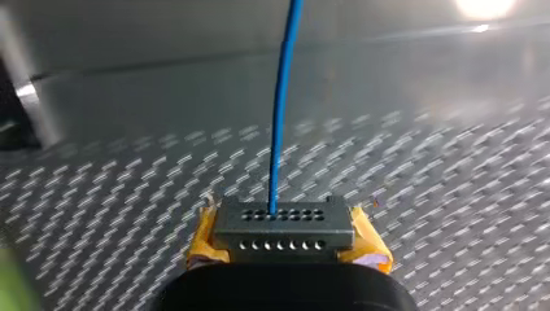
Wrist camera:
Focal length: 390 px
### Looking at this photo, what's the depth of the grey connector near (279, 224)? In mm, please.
Estimated at 114 millimetres.

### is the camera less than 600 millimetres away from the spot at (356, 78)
Yes.

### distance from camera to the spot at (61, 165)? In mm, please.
Depth: 296 millimetres.

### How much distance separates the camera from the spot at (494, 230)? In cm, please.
29.4 centimetres, roughly.

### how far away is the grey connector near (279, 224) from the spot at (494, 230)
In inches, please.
About 9.6 inches.

